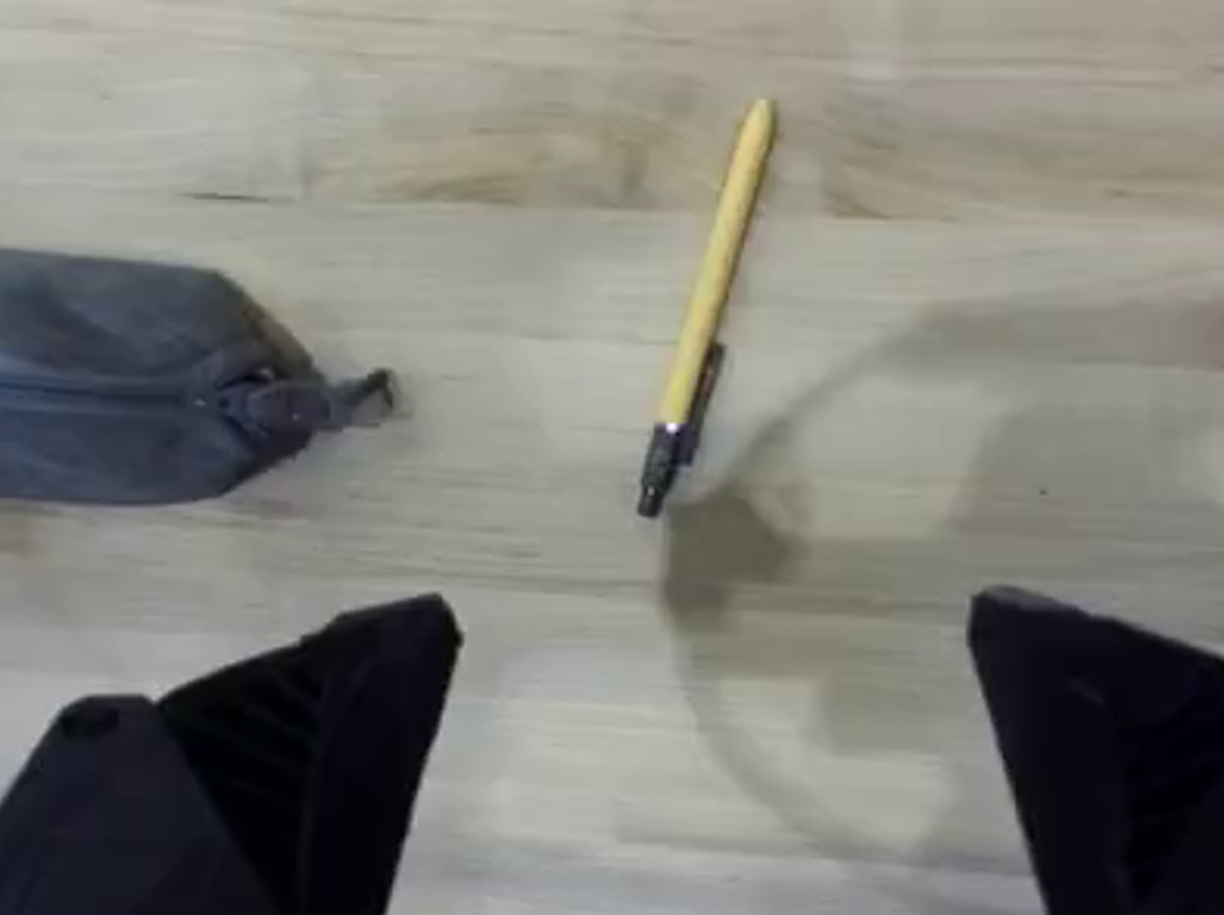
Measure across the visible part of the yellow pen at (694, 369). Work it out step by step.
Physical span ≈ 14.5 cm
Edges: (653, 515), (770, 102)
Apparent span = √((770 − 653)² + (515 − 102)²) = 429 px
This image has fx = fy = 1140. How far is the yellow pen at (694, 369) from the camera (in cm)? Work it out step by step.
Distance from the camera = focal length × physical span ÷ apparent span = 1140 × 14.5 ÷ 429 = 38.5 cm
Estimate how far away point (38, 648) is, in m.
0.435
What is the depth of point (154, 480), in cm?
38.7
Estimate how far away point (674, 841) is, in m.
0.412
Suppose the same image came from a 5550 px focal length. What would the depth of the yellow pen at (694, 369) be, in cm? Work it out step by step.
Distance from the camera = focal length × physical span ÷ apparent span = 5550 × 14.5 ÷ 429 = 187.6 cm
